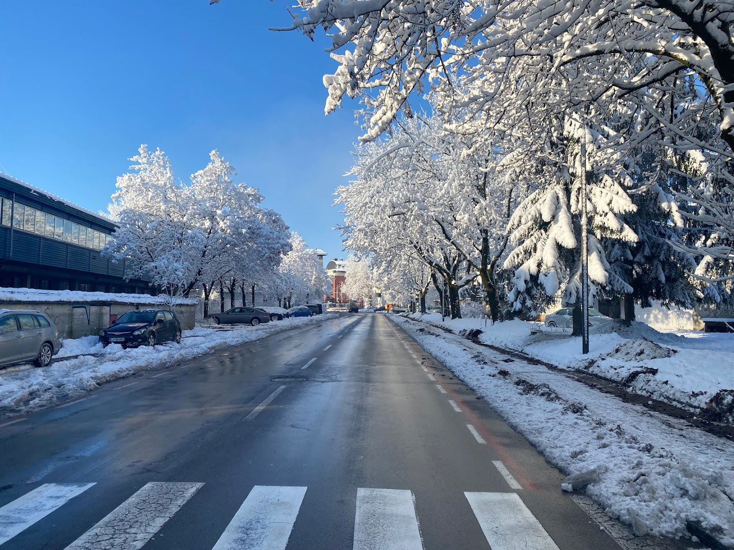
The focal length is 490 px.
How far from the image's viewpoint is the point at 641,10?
7395 millimetres

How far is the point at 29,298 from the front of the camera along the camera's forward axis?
18.2m

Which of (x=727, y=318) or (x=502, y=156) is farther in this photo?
(x=727, y=318)

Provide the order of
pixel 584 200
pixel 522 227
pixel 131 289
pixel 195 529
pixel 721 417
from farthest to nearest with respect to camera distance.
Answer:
pixel 131 289 > pixel 522 227 > pixel 584 200 > pixel 721 417 > pixel 195 529

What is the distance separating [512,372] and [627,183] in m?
8.93

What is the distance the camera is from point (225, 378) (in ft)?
40.8

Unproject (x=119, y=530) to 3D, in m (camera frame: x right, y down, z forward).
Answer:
(-2.04, 2.11, 4.04)

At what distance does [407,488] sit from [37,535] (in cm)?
329

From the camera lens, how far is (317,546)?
384cm

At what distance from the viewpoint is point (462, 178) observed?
24734mm

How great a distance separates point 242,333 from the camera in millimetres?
28812

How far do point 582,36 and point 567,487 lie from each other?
20.3 ft

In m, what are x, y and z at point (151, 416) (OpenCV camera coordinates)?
(-3.61, 2.37, 8.18)

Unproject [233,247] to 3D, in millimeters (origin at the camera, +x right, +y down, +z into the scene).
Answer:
(-9773, -2037, 35906)

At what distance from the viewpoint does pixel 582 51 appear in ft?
24.3

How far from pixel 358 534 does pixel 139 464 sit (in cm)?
311

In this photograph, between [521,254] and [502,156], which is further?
[521,254]

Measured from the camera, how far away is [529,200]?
20031 mm

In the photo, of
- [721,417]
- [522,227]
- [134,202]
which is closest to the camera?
[721,417]

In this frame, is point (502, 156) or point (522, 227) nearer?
point (502, 156)

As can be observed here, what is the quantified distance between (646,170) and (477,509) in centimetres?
1887

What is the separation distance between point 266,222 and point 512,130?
3161 centimetres

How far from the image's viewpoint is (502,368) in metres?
13.9
